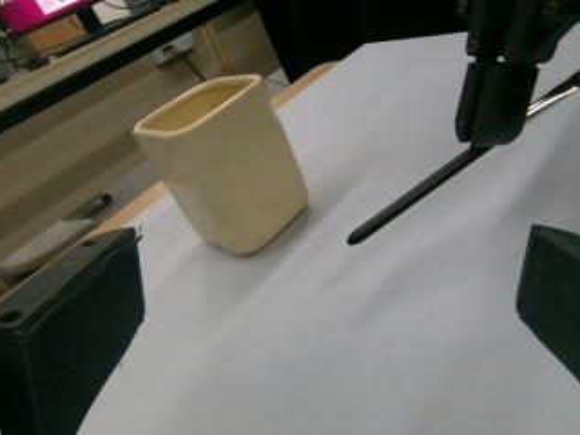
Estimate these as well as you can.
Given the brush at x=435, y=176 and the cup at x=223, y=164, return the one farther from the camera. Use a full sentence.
Seen from the camera, of the brush at x=435, y=176 and the cup at x=223, y=164 the further one is the cup.
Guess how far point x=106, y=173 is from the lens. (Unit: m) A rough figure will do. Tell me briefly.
The distance from the camera to point x=106, y=173 is 1.40 metres.
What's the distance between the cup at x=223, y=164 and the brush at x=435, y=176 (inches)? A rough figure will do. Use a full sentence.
Measured point to point, the cup at x=223, y=164 and the brush at x=435, y=176 are 5 inches apart.
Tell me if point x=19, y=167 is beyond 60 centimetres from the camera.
Yes.
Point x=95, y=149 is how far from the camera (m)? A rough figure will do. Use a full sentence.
Seen from the camera, point x=95, y=149 lies at a depth of 1.36 metres.
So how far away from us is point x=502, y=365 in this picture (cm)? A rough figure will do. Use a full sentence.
From the viewpoint of this photo, point x=502, y=365 is 17 centimetres away.
